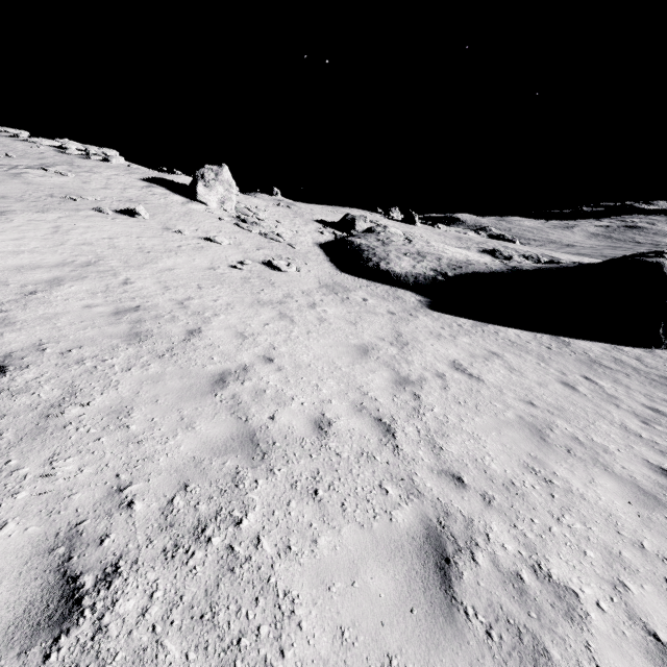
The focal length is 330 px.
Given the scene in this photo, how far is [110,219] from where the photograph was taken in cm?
1606

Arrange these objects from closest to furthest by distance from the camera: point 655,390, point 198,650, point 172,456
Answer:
point 198,650
point 172,456
point 655,390

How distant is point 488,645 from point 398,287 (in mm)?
18234

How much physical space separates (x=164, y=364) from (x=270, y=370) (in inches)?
74.6

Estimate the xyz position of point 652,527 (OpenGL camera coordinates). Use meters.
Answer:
(4.10, -2.50, -4.29)

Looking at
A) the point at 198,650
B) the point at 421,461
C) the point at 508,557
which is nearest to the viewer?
the point at 198,650

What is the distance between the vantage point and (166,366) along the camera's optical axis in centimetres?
593

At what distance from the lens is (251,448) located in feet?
14.2

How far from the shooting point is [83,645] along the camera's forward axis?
2.23 metres

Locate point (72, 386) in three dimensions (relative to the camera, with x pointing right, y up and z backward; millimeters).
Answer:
(-3850, -776, -4918)

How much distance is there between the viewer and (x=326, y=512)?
357 centimetres

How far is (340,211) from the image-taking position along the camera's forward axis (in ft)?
177

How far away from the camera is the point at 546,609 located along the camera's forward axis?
2998mm

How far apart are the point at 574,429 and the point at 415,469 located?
14.0 feet

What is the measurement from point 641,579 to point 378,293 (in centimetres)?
1449

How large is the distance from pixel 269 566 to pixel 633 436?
787 cm

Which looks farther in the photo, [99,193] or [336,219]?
[336,219]

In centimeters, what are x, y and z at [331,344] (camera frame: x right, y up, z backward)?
(-4, -28, -866)

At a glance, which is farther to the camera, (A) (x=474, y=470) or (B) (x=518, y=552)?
(A) (x=474, y=470)

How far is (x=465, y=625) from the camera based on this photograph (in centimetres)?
273

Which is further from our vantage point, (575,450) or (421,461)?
(575,450)

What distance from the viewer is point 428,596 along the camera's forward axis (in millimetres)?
2908

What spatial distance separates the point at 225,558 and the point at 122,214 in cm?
1934
